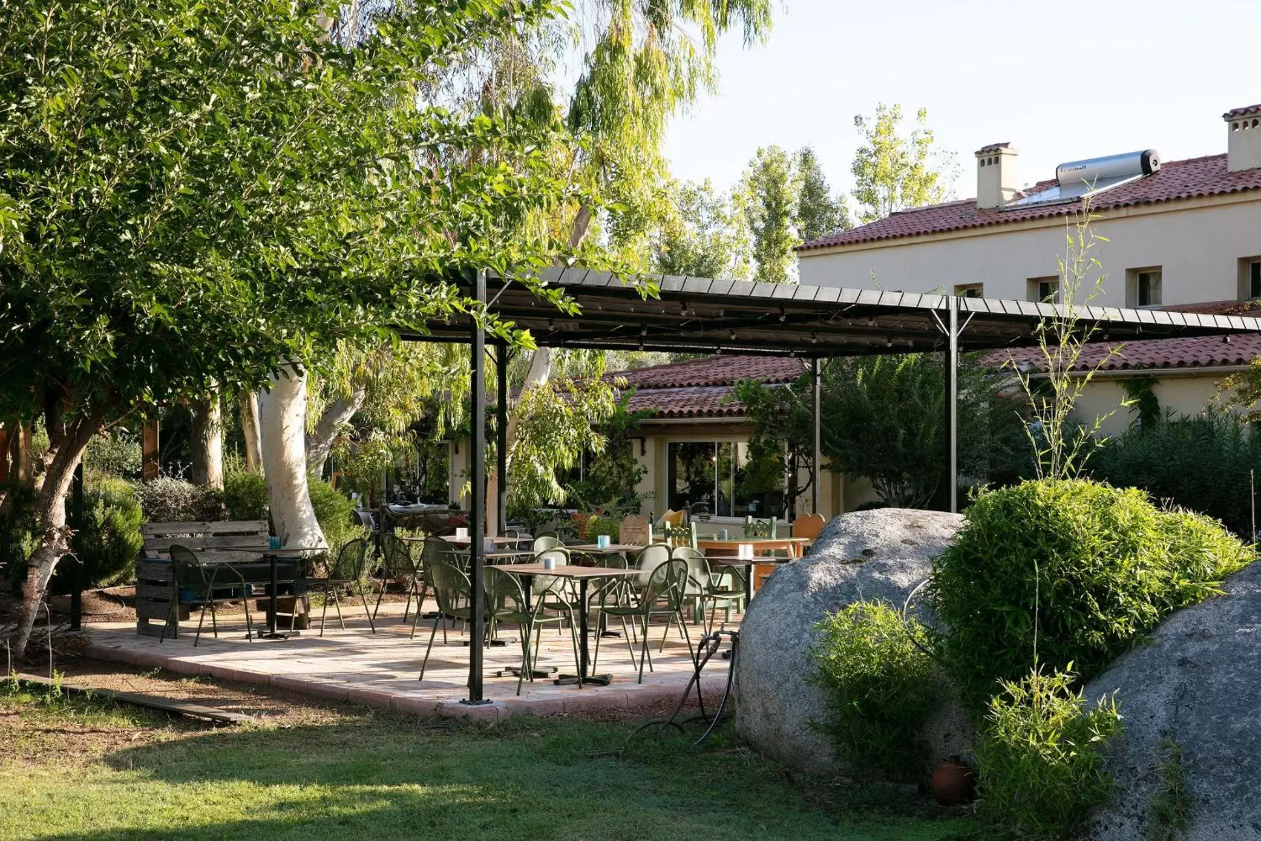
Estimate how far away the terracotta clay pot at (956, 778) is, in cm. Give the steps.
Edge pixels: (953, 756), (953, 805)
Real size ~ 22.6 cm
Size in the image = 805 - 756 = 49 px
Focal length ~ 1340 px
Depth = focal length * real size / size in the image = 1340 * 22.6 / 49 = 618.0 cm
